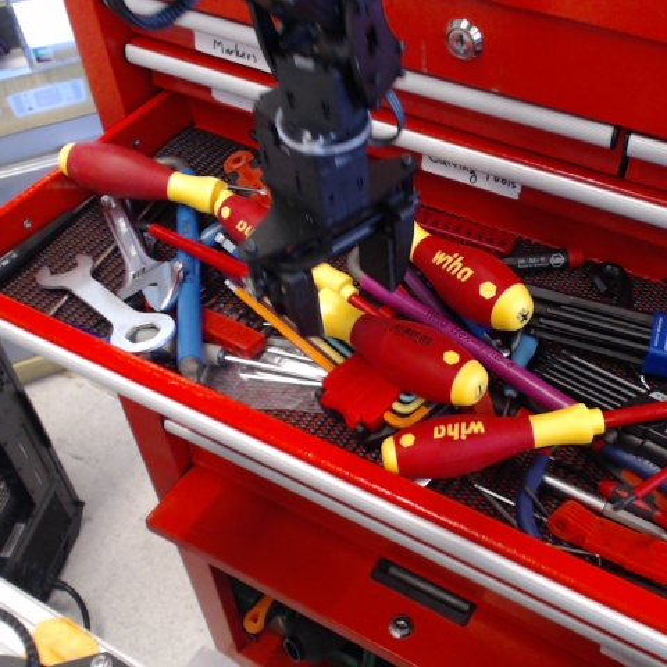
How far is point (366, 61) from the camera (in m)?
0.316
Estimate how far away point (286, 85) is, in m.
0.330
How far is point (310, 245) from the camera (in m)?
0.395
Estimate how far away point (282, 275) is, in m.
0.377
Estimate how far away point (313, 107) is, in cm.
33.4
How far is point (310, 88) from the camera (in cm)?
32.7
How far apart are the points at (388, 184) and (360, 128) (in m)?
0.050
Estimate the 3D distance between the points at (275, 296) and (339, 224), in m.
0.046
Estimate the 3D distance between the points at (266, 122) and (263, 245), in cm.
5.2
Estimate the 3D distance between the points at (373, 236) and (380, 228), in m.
0.015
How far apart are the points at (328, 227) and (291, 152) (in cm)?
4.3
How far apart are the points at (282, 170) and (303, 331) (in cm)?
7.9
